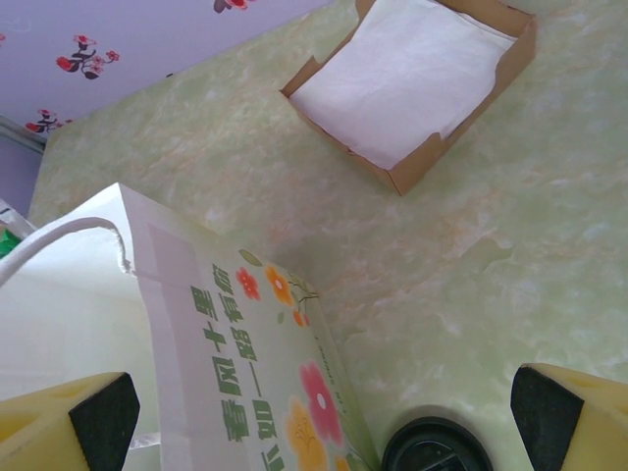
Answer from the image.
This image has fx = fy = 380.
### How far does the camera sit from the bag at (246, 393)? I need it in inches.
8.2 inches

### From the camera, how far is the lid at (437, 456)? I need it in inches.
12.1 inches

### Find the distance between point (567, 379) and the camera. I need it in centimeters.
8.0 centimeters

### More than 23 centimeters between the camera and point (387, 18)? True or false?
true

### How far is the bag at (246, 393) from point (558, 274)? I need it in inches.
11.3 inches

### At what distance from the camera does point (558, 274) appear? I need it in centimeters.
33.4 centimeters

